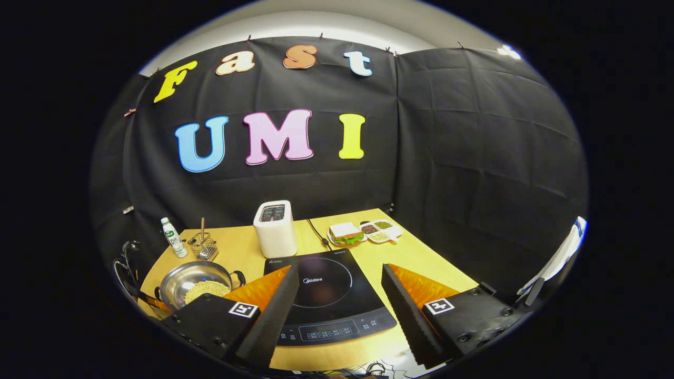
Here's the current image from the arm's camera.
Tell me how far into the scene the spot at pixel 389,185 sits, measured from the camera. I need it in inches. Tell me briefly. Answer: About 44.5 in.
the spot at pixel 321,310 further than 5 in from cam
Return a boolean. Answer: true
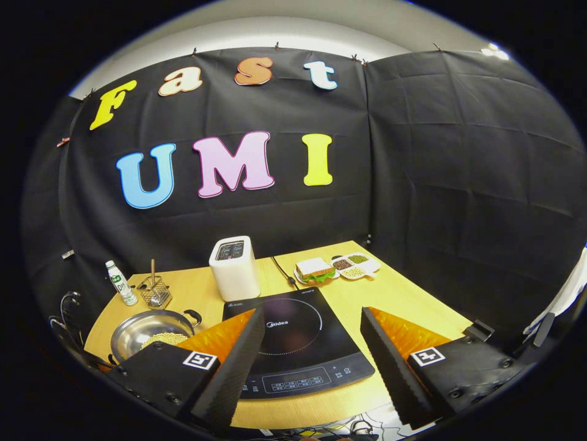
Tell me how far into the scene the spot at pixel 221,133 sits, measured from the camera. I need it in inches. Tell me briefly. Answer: About 30.2 in.
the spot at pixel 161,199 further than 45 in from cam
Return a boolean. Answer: false
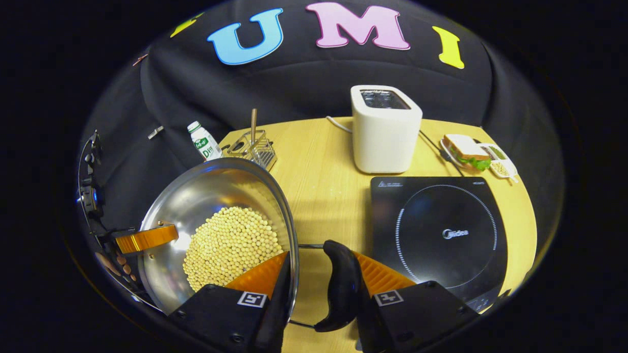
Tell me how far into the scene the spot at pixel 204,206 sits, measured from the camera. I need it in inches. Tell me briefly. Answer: About 7.9 in.
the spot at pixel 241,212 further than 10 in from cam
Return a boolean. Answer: false
